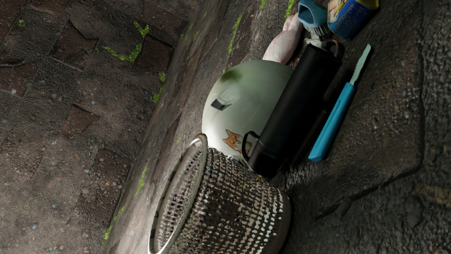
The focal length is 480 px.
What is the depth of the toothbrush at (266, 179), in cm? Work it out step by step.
Opposite edges: (227, 156), (285, 187)
Physical size across the line of sight: about 13.4 cm
Size in pixels = sqrt((285 - 227)^2 + (187 - 156)^2) = 66 px
Depth = focal length * physical size / size in pixels = 480 * 13.4 / 66 = 97.5 cm
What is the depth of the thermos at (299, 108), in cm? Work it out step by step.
Opposite edges: (338, 42), (252, 170)
Physical size across the line of sight: about 27.4 cm
Size in pixels = sqrt((338 - 252)^2 + (170 - 42)^2) = 154 px
Depth = focal length * physical size / size in pixels = 480 * 27.4 / 154 = 85.4 cm
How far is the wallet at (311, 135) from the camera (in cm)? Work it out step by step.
Opposite edges: (327, 103), (288, 169)
Physical size across the line of sight: about 14.1 cm
Size in pixels = sqrt((327 - 288)^2 + (169 - 103)^2) = 77 px
Depth = focal length * physical size / size in pixels = 480 * 14.1 / 77 = 87.9 cm
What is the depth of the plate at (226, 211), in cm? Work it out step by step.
Opposite edges: (189, 213), (264, 213)
Physical size across the line of sight: about 15.8 cm
Size in pixels = 264 - 189 = 75 px
Depth = focal length * physical size / size in pixels = 480 * 15.8 / 75 = 101.1 cm
